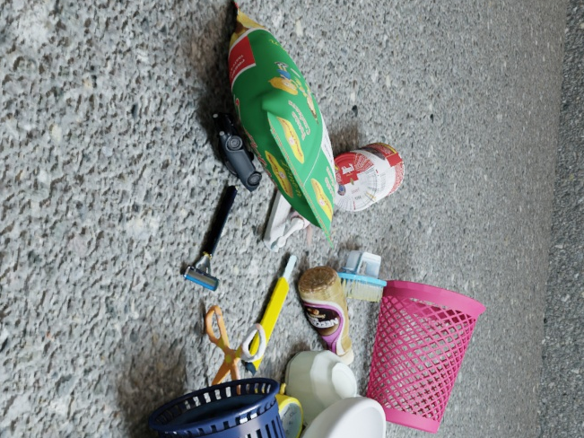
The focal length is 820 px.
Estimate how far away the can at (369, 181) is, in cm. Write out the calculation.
Edges: (335, 175), (404, 175)
True size across the line of sight ≈ 10.4 cm
Size in pixels = 404 − 335 = 69 px
Depth = focal length × true size ÷ size in pixels = 820 × 10.4 ÷ 69 = 123.6 cm
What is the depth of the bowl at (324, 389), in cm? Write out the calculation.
Edges: (290, 395), (344, 363)
True size across the line of sight ≈ 8.9 cm
Size in pixels = √((344 − 290)² + (395 − 363)²) = 63 px
Depth = focal length × true size ÷ size in pixels = 820 × 8.9 ÷ 63 = 115.8 cm
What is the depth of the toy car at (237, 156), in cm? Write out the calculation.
Edges: (213, 114), (254, 190)
True size across the line of sight ≈ 10.1 cm
Size in pixels = √((254 − 213)² + (190 − 114)²) = 86 px
Depth = focal length × true size ÷ size in pixels = 820 × 10.1 ÷ 86 = 96.3 cm
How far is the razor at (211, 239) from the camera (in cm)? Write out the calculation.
Edges: (235, 186), (189, 280)
True size across the line of sight ≈ 12.1 cm
Size in pixels = √((235 − 189)² + (280 − 186)²) = 105 px
Depth = focal length × true size ÷ size in pixels = 820 × 12.1 ÷ 105 = 94.5 cm
